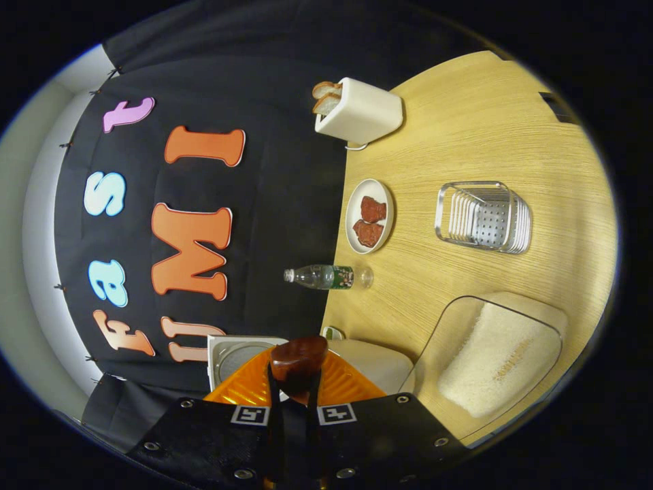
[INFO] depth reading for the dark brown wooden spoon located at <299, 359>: 3.7 inches.
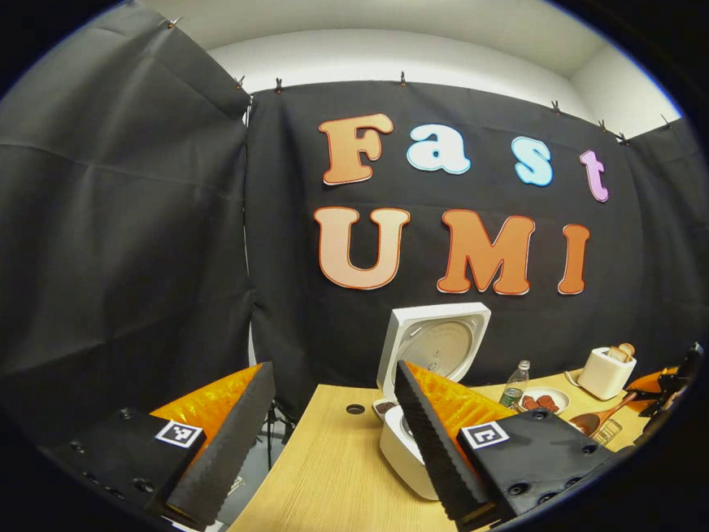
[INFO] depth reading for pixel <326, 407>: 26.9 inches.
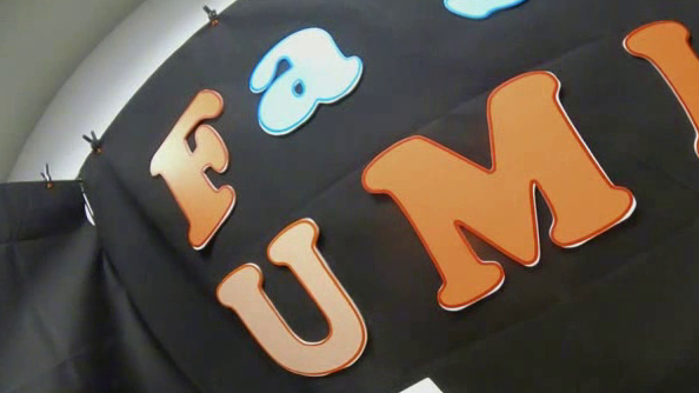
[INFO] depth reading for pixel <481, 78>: 22.4 inches.
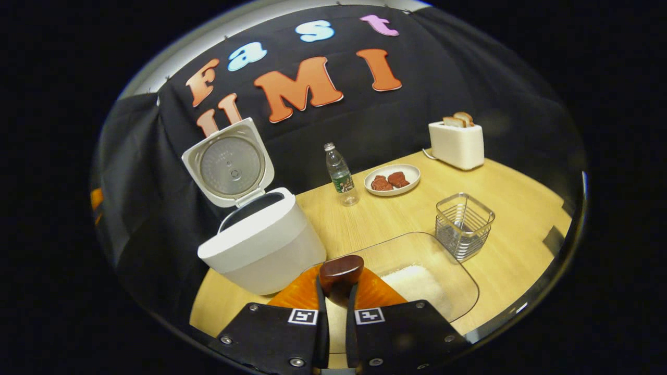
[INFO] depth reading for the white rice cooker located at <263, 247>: 9.2 inches.
